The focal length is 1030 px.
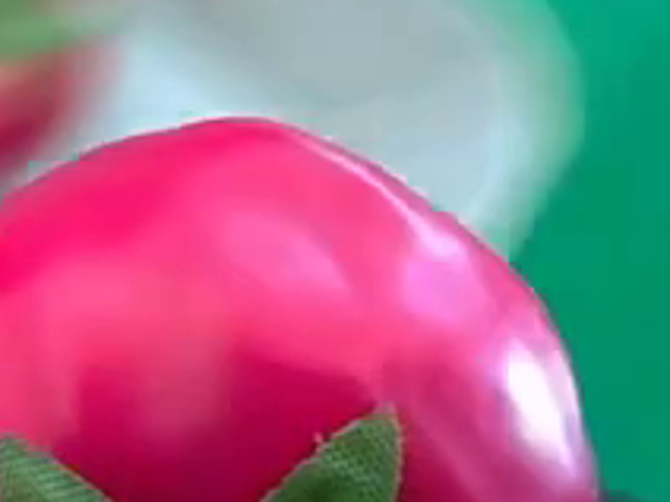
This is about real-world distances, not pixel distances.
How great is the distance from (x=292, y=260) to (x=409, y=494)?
0.017m

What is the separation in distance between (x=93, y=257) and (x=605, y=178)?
30.1 centimetres

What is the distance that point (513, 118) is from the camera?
0.784ft

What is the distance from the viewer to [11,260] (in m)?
0.069

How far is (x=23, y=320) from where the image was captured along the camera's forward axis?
6.6cm

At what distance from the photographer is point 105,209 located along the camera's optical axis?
72mm

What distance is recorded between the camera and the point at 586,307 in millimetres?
337

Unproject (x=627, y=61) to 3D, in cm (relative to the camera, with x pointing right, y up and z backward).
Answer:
(9.1, 6.0, -36.9)

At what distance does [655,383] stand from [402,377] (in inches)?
11.41

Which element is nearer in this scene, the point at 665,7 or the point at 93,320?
the point at 93,320

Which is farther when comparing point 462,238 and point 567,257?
point 567,257

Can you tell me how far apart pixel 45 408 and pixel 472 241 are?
35 mm

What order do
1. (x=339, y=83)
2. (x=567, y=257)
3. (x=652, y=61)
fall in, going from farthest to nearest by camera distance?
(x=652, y=61) > (x=567, y=257) > (x=339, y=83)

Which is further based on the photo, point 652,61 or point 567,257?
point 652,61

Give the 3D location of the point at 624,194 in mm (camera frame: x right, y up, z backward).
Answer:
(87, 17, -354)

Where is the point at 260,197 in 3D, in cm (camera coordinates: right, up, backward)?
(-0.5, 0.4, -7.3)

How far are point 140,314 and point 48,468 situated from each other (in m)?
0.012

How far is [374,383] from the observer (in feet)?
0.223

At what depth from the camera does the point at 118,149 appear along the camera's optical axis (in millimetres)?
78

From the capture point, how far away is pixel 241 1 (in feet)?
0.862

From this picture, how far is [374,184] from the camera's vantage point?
80mm

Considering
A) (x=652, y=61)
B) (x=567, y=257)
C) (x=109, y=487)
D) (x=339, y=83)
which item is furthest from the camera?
(x=652, y=61)
